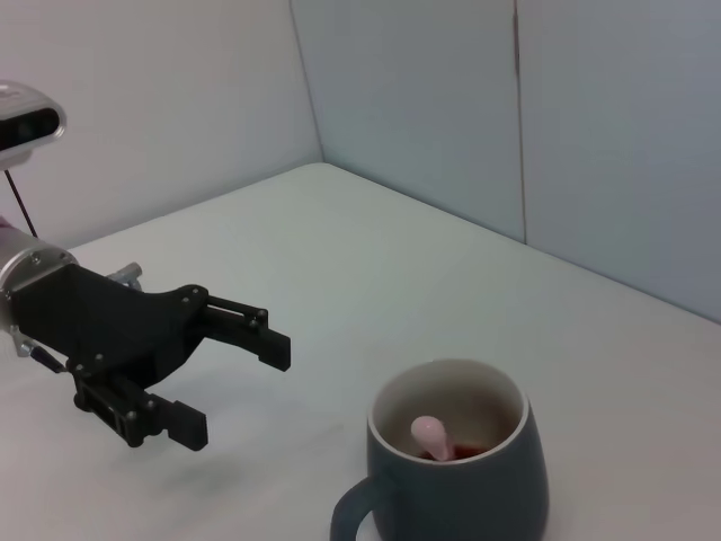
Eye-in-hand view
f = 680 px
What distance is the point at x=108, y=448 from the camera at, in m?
0.483 meters
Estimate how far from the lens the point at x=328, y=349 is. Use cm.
54.5 centimeters
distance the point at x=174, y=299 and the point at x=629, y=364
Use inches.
12.1 inches
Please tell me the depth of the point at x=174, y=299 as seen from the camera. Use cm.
37.4 centimeters
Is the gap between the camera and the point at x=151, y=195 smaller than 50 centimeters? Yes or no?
no
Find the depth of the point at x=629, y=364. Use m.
0.475 meters
